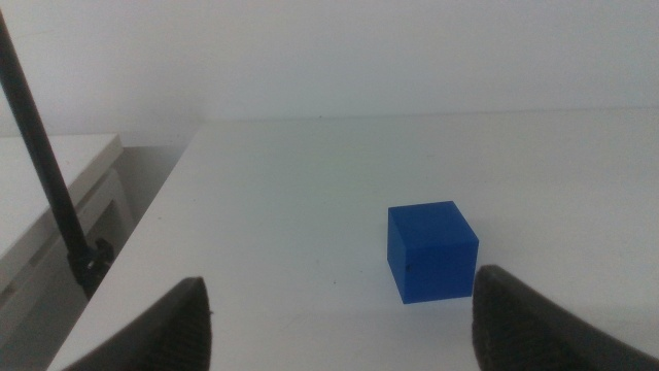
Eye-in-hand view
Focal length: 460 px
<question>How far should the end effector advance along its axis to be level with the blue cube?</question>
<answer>17.4 centimeters.</answer>
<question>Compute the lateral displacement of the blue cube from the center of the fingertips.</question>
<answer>Right 6.5 centimeters.</answer>
